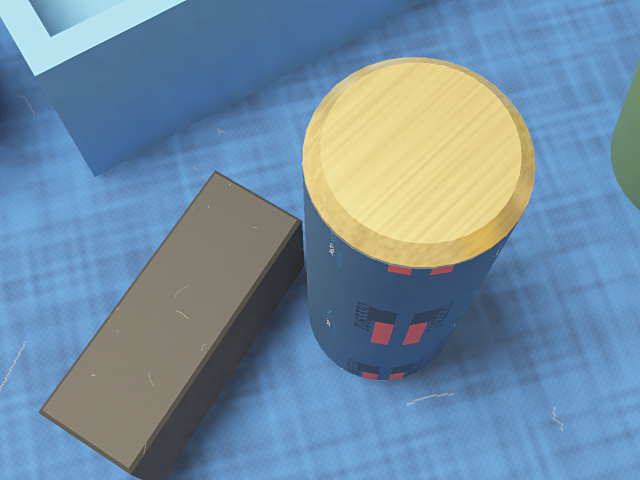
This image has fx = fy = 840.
(1) Distance between the can @ 407,208 and the block @ 180,329 please
Roughly is fine. Write numbers in words.
Solution: Eleven centimetres.
(2) Compute the norm of the vector from the spot at 98,19 to the spot at 65,17. Roughly is fine. Write numbers in words.
Solution: Ten centimetres.
(3) How far away from the viewer does the spot at 65,17 sit? Roughly is fine. Write numbers in words.
Solution: Thirty-six centimetres.
(4) At what distance from the camera does the can @ 407,208 appear? Roughly is fine. Write numbers in words.
Solution: Eighteen centimetres.
(5) Along the viewing direction, how far away is the block @ 180,329? Roughly is fine. Write numbers in words.
Solution: Twenty-six centimetres.
(6) Give me the range from the camera to the spot at 77,210. Roughly is fine. Write numbers in words.
Solution: Thirty-three centimetres.
